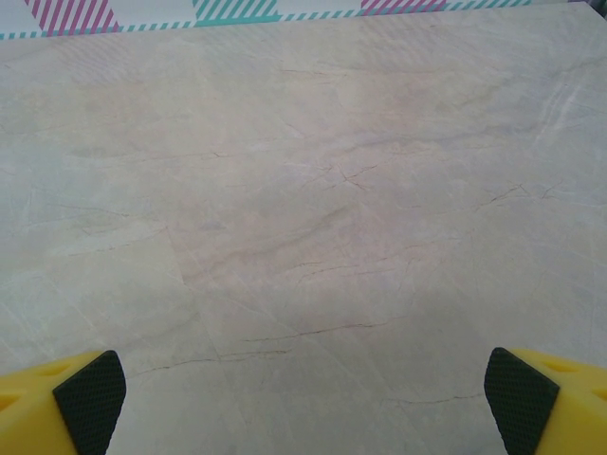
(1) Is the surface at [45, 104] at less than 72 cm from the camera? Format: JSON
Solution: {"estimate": true}
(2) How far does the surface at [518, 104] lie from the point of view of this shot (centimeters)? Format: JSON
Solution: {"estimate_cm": 25.5}
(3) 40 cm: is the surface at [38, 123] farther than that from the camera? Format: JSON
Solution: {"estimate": false}
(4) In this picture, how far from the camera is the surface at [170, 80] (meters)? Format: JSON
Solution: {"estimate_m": 0.301}
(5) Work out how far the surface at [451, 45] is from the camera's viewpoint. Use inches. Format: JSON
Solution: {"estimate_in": 12.2}
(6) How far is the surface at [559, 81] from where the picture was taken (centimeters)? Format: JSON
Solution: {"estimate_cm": 26.8}
